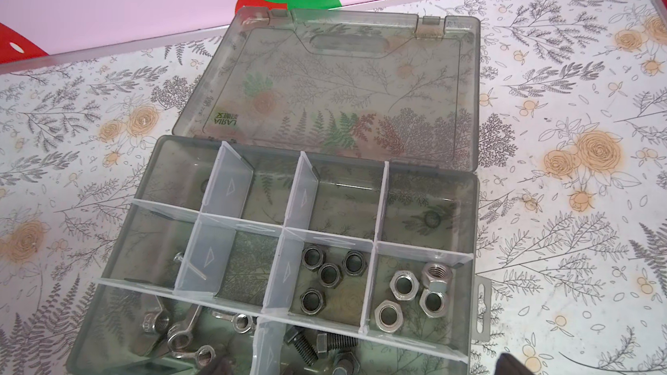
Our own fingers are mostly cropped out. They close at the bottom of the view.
gripper tip distance to the lid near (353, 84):
297 mm
